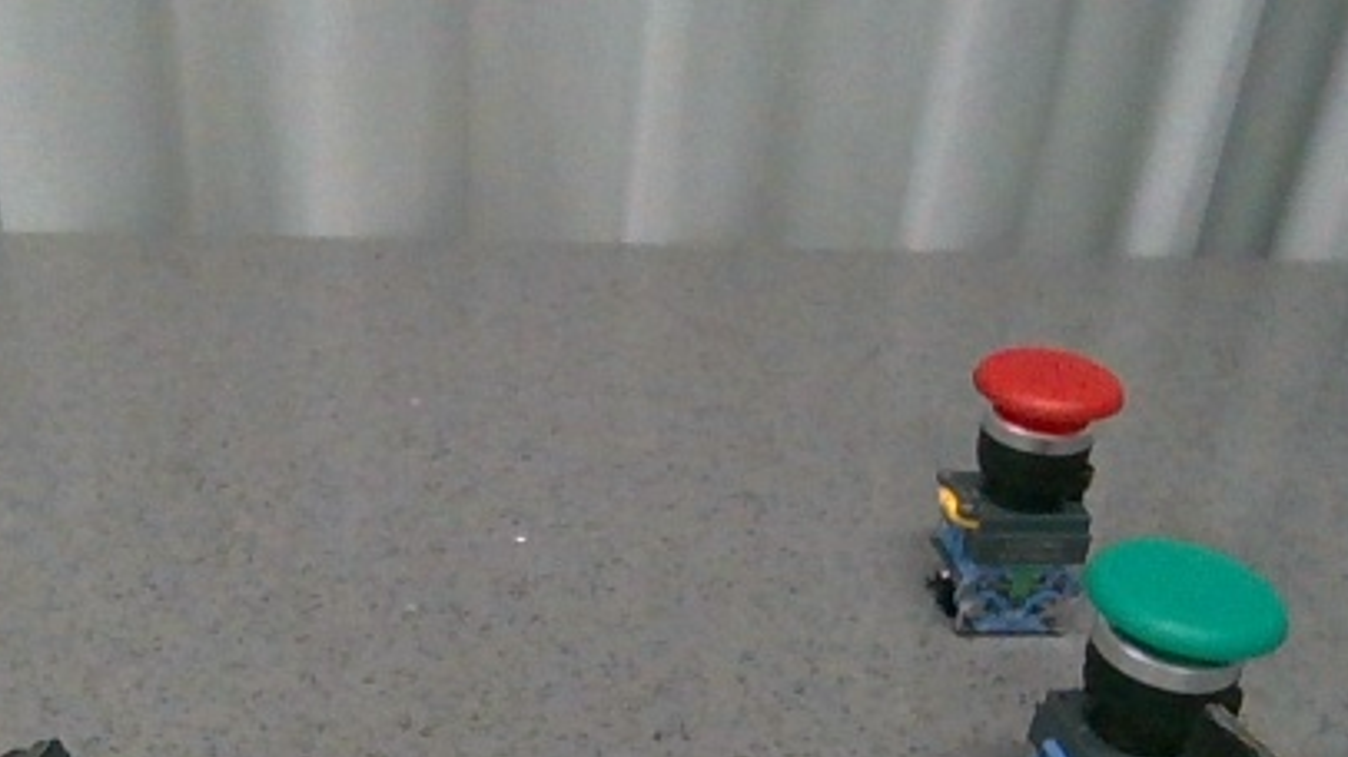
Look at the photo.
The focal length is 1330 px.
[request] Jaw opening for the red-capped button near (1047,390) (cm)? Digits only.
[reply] 3.5
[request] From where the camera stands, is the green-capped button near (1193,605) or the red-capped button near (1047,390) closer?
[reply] green-capped button
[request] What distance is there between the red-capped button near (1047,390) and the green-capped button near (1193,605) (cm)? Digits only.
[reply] 10.4
